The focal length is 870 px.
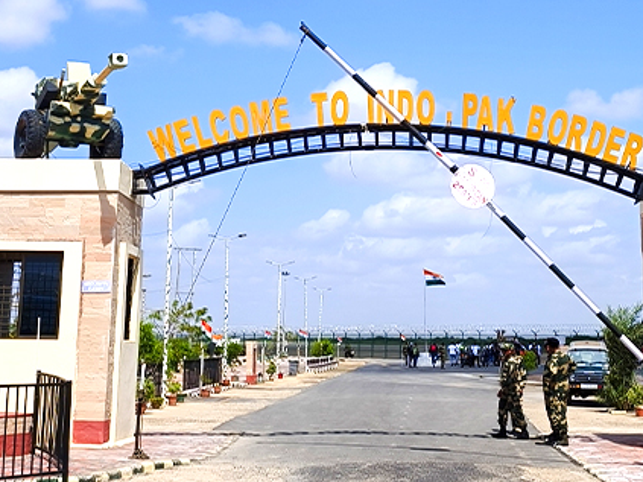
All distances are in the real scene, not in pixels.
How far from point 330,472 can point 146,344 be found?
18418 mm

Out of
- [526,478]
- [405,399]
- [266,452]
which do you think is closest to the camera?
[526,478]

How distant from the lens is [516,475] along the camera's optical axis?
13.0 m

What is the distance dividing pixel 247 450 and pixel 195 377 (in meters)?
18.6

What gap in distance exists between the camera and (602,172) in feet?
56.2

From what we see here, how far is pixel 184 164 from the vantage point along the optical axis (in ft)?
58.7

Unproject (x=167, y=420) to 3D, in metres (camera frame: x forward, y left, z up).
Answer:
(22.90, 3.85, -4.53)

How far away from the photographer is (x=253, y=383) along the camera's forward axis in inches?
1614

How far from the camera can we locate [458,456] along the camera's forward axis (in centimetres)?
1496

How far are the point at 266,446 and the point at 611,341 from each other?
14.5m

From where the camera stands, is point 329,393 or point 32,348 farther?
point 329,393

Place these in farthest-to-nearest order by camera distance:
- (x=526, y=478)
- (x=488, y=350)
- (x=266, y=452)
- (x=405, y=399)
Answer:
1. (x=488, y=350)
2. (x=405, y=399)
3. (x=266, y=452)
4. (x=526, y=478)

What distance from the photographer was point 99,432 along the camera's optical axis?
16522mm

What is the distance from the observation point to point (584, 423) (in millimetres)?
22297

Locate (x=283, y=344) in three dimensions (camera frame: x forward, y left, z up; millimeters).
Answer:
(74250, 3092, -8605)

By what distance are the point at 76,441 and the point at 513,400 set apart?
8.59 meters

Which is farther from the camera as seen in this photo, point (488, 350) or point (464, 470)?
point (488, 350)

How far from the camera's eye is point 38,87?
18300 mm

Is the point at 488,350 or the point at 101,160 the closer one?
the point at 101,160

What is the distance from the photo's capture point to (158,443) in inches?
689

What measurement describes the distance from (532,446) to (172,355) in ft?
62.8

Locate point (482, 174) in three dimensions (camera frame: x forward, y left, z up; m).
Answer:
(14.52, -2.72, 1.13)

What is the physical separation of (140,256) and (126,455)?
4.81 metres
